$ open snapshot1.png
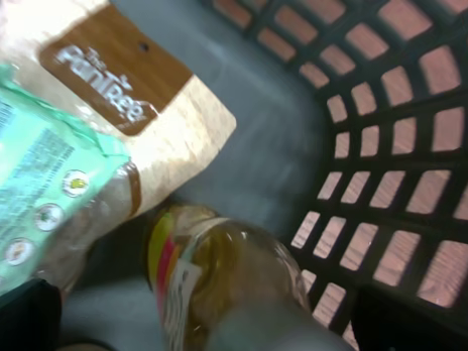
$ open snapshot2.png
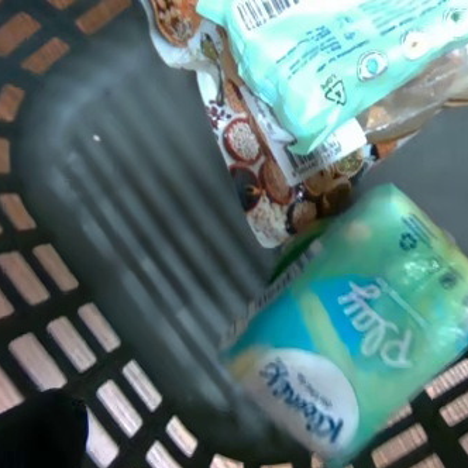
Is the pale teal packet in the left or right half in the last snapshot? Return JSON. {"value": "right"}
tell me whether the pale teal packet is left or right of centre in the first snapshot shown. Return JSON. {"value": "left"}
